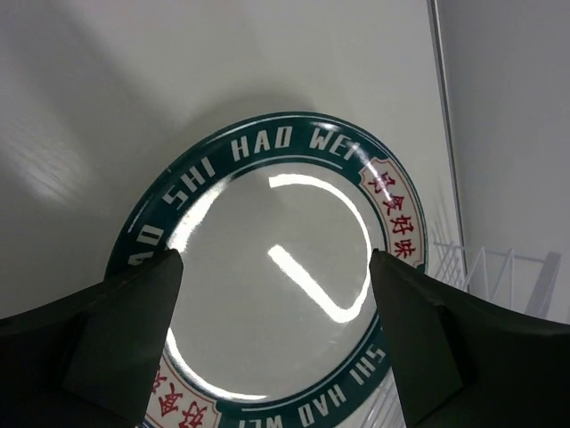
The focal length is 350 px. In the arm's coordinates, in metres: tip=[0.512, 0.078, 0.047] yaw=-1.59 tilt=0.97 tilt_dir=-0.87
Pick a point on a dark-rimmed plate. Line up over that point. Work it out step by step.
Dark-rimmed plate: at (267, 294)
Spot straight below the gripper: (229, 241)
Error right in the image ~ 0.027 m
Error up in the image ~ -0.041 m
Image right, in the arm's axes = (cos(yaw), sin(yaw)) = (cos(-1.59), sin(-1.59)) = (-0.019, -1.000)
Image up, in the arm's axes = (-sin(yaw), cos(yaw)) = (1.000, -0.019)
Move = error right * image right + error up * image up = 0.027 * (-0.019, -1.000) + (-0.041) * (1.000, -0.019) = (-0.042, -0.026) m
Target = tip + move = (0.512, 0.078) + (-0.042, -0.026) = (0.470, 0.052) m
Distance to move = sqrt((-0.042)**2 + (-0.026)**2) = 0.049 m
Lined up before the move (within 0.02 m)? 0.049 >= 0.02, so no
